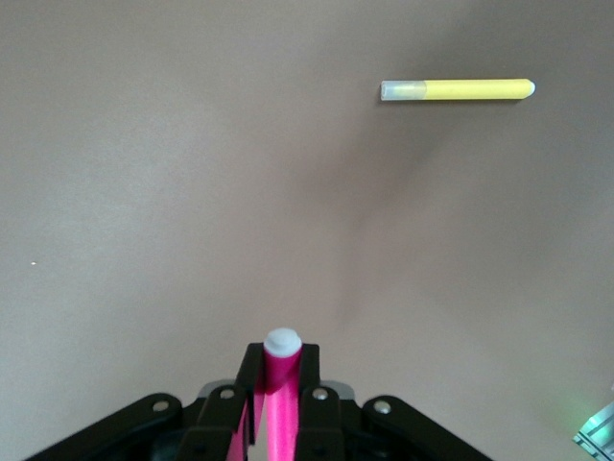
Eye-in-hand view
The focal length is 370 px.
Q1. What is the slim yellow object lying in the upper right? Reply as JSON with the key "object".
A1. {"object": "pen"}

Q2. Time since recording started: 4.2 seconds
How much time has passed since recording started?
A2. 4.2 seconds

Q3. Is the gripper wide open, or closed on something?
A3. Closed on something

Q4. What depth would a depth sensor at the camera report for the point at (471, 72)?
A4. Around 316mm.

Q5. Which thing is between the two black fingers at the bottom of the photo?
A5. A bright pink pen with a white end

